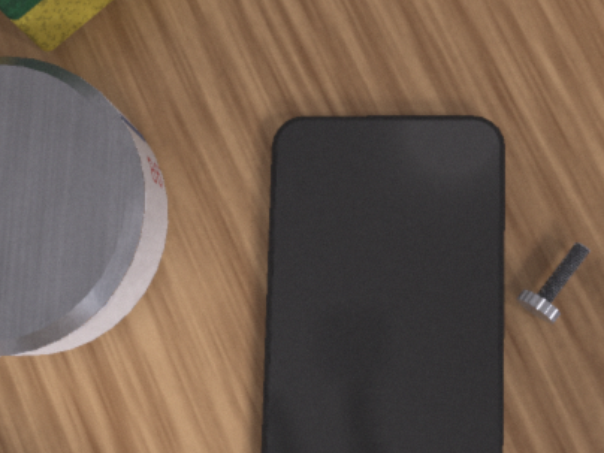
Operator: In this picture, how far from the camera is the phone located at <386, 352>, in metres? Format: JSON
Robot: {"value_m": 0.215}
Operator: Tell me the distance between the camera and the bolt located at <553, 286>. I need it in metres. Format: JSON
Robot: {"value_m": 0.215}
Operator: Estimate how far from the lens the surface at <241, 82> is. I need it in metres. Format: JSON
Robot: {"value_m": 0.238}
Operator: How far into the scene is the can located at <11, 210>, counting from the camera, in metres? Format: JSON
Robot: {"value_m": 0.200}
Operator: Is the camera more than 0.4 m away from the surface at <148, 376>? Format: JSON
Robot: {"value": false}
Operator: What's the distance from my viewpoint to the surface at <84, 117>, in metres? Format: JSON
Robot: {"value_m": 0.203}
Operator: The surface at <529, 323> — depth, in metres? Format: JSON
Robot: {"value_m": 0.221}
